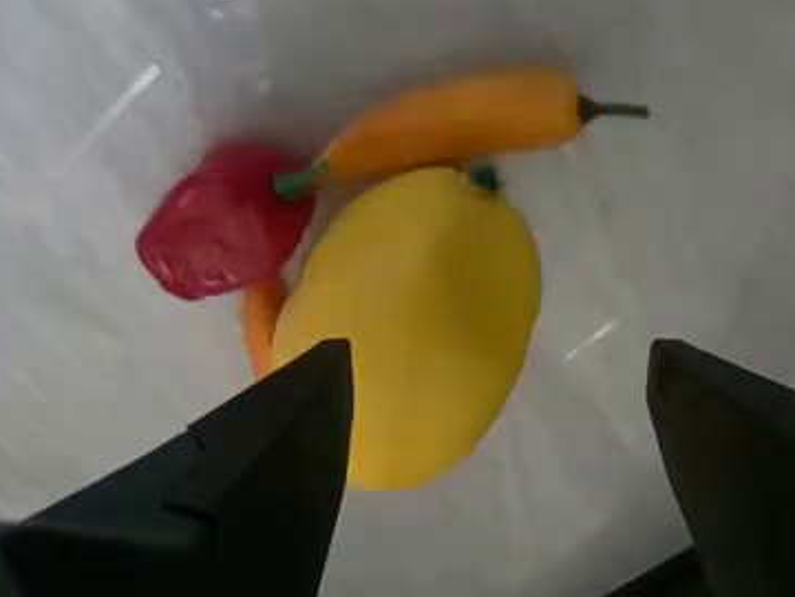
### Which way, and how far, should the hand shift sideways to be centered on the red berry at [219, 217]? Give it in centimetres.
Left: 5 centimetres.

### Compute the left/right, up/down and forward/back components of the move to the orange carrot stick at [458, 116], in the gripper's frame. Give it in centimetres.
Left: 1 centimetre, up: 3 centimetres, forward: 5 centimetres.

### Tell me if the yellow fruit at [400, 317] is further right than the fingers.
Nope.

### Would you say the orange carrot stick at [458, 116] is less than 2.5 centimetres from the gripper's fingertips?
Nope.

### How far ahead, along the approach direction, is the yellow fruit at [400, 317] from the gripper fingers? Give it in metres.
0.02 metres.

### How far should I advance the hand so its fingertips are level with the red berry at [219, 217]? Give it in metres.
0.04 metres.

